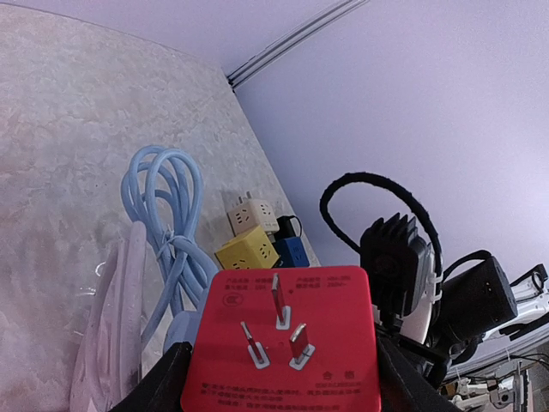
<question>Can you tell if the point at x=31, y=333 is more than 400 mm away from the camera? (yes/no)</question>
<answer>No.</answer>
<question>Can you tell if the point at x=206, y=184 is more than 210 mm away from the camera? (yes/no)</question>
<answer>Yes.</answer>
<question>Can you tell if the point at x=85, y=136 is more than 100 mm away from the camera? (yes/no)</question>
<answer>Yes.</answer>
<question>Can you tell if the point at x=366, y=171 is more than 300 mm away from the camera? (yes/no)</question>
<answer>Yes.</answer>
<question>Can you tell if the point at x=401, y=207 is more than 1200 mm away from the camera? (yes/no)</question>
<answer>No.</answer>
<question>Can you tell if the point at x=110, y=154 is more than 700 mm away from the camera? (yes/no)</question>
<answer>No.</answer>
